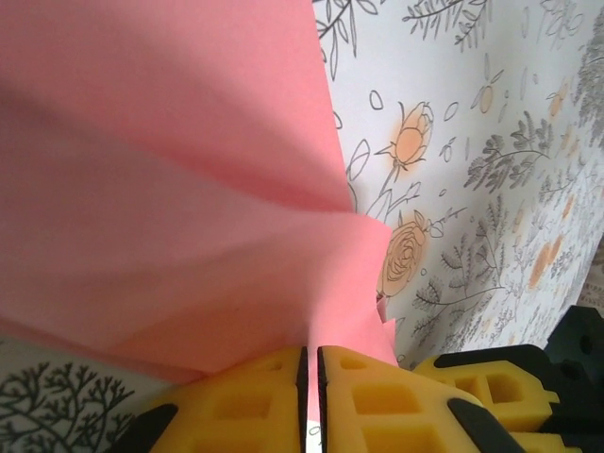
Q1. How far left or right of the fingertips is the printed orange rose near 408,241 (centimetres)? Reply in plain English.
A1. The side-to-side move that centers the gripper on the printed orange rose near 408,241 is 3.2 cm right.

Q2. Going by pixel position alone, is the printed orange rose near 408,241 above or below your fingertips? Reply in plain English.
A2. In the frame, the printed orange rose near 408,241 is above the fingertips.

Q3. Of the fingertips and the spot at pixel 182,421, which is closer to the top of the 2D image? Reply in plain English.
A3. The fingertips are nearer the top of the 2D image than the spot at pixel 182,421.

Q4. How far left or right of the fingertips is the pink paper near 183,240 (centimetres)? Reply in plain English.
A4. The side-to-side move that centers the gripper on the pink paper near 183,240 is 2.3 cm left.

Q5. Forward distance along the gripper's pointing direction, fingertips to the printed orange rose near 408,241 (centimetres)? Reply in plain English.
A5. The axial distance from the jaws to the printed orange rose near 408,241 is 3.7 cm.

